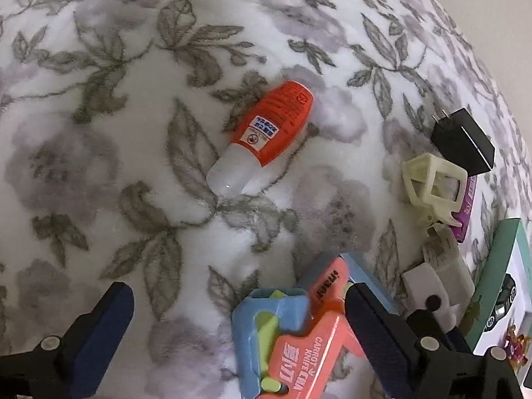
Input: What's the depth of the floral fleece cloth @ column 65, row 76 in this frame? [m]
Output: 0.130 meters.
Input: To grasp the white cap @ column 237, row 166, what opening width is needed? [m]
Output: 0.018 meters.
Input: What's the physical length of the white cap @ column 237, row 166? [m]
Output: 0.026 meters.
Input: Range to the white cap @ column 237, row 166? [m]
Output: 0.132 meters.
